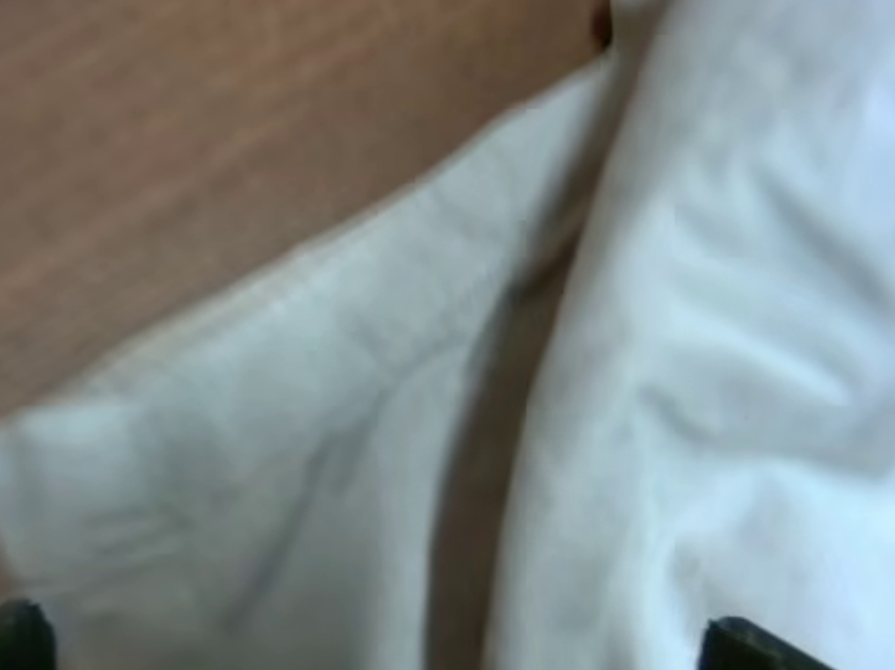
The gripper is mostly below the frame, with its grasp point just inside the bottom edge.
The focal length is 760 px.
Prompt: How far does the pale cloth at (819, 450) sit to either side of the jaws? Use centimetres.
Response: Around 9.7 cm right.

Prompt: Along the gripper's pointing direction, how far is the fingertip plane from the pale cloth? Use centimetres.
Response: 7.0 cm more.

